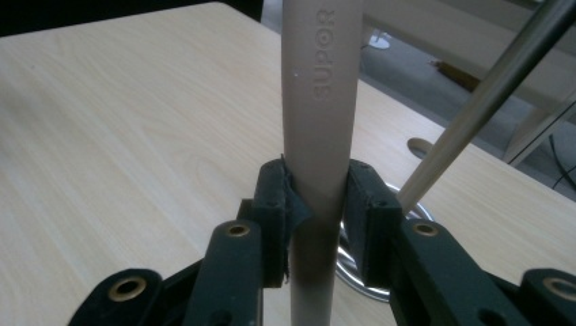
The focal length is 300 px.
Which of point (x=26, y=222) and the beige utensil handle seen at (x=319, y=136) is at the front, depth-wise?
the beige utensil handle seen at (x=319, y=136)
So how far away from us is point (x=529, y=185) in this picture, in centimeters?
approximately 40.2 centimeters
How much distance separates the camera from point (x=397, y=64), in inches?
approximately 75.6 inches
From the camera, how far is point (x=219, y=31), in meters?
approximately 0.539 meters
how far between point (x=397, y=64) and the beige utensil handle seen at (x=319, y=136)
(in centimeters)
approximately 206.5 centimeters
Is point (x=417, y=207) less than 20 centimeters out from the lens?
no
